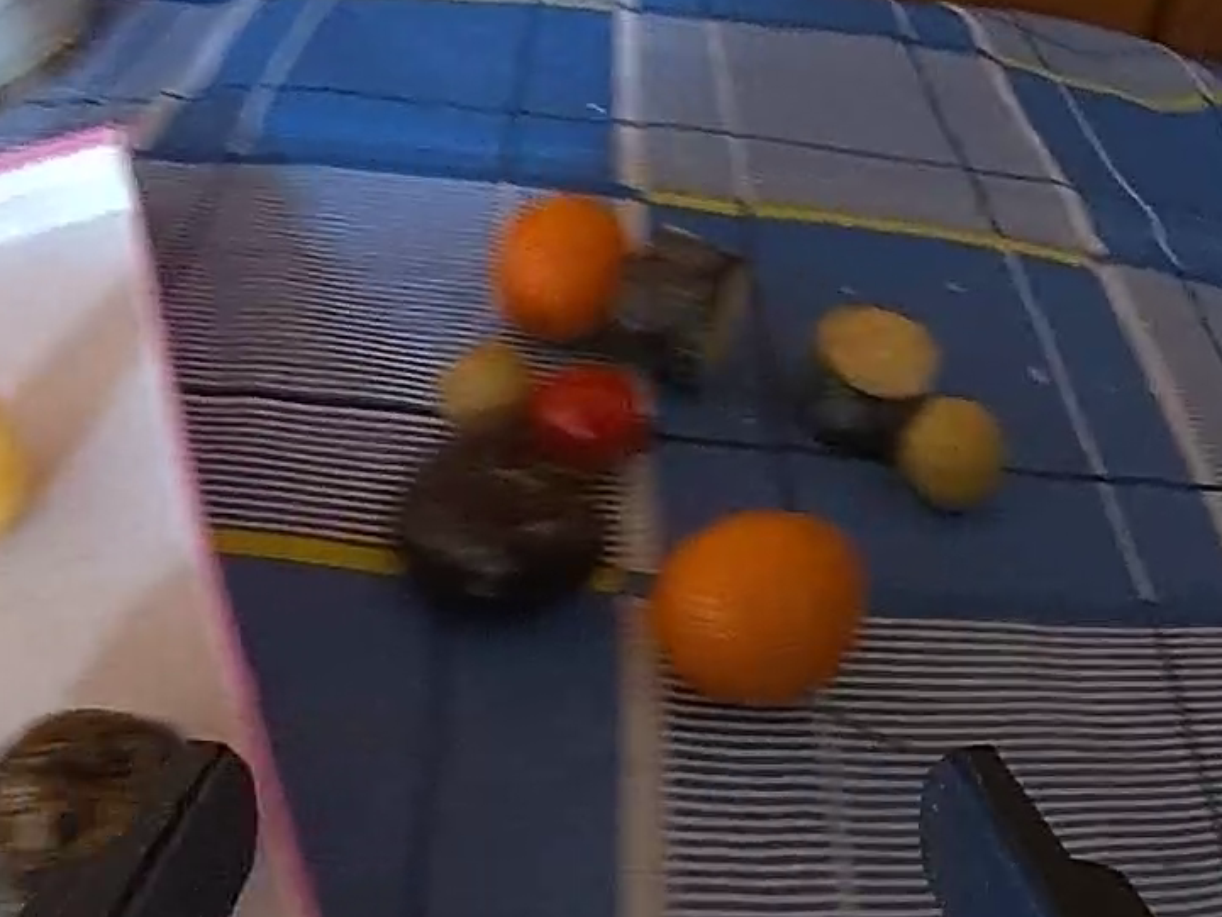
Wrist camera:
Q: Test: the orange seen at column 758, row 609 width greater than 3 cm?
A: yes
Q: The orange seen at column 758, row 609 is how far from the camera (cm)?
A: 18.6 cm
